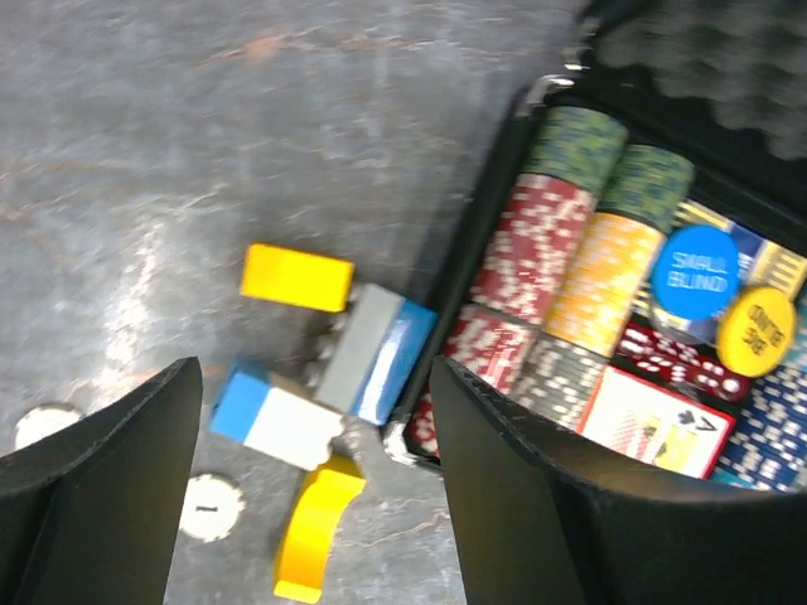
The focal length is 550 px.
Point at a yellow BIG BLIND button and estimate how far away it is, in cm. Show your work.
Position in the image: (757, 327)
Edge pixels: (736, 371), (777, 290)
Size in pixels = √((777 − 736)² + (371 − 290)²) = 91 px
True size ≈ 4.9 cm
Depth = focal length × true size ÷ size in pixels = 550 × 4.9 ÷ 91 = 29.6 cm
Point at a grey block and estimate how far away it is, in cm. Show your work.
Position in the image: (375, 309)
Edge pixels: (327, 405), (385, 289)
Size in pixels = √((385 − 327)² + (405 − 289)²) = 130 px
True size ≈ 6.4 cm
Depth = focal length × true size ÷ size in pixels = 550 × 6.4 ÷ 130 = 27.1 cm
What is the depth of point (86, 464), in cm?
7.9
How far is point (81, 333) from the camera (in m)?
0.28
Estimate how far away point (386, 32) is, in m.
0.28
